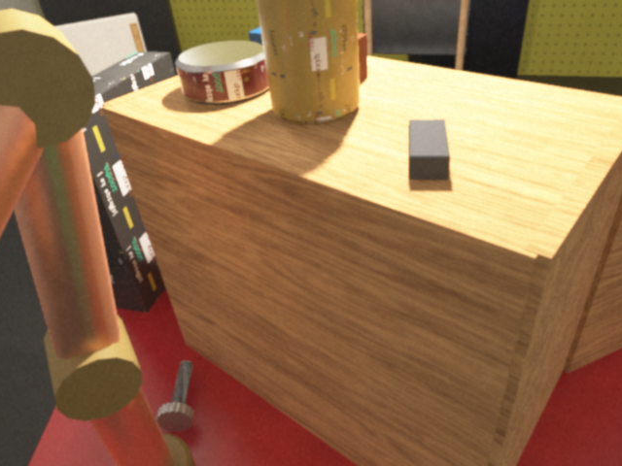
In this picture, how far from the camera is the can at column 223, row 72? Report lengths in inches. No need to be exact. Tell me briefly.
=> 17 inches or so.
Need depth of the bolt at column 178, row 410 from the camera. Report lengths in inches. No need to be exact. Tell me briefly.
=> It's 21 inches away.
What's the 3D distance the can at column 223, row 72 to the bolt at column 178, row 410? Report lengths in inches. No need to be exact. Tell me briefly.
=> It's about 14 inches.
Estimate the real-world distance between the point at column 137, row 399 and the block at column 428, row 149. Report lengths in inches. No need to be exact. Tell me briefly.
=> Straight line: 12 inches.
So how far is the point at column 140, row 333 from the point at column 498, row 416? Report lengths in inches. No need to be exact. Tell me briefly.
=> Close to 20 inches.
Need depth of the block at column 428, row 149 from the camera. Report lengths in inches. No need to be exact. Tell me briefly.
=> I'd say 12 inches.
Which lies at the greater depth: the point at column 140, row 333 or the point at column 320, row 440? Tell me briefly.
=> The farther one is the point at column 140, row 333.
